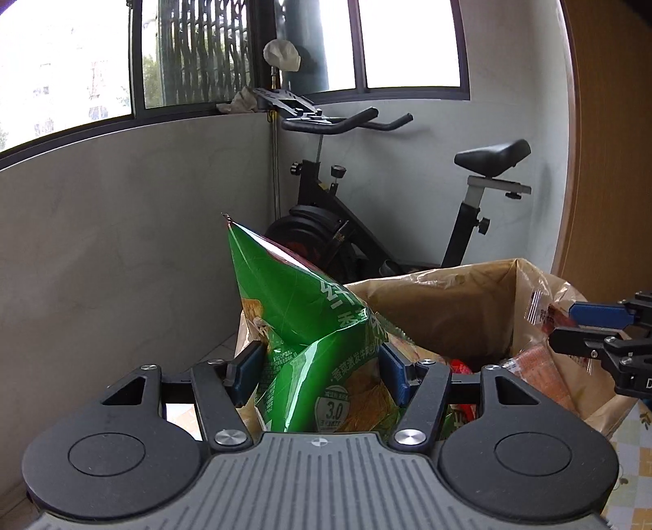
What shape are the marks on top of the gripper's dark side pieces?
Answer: They are round, like ovals.
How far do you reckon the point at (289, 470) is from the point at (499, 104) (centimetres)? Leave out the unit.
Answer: 119.2
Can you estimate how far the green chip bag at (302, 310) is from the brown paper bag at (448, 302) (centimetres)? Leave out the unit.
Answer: 20.0
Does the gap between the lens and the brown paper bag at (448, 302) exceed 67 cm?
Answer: No
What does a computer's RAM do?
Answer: It temporarily holds the data and programs the computer is using.
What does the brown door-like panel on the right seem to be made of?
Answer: It seems to be made of wood.
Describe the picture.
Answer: A robot gripper is in front of a green snack bag in a brown container, with an exercise bike by the windows behind.
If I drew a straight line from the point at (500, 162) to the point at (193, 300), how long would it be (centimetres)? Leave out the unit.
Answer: 115.0
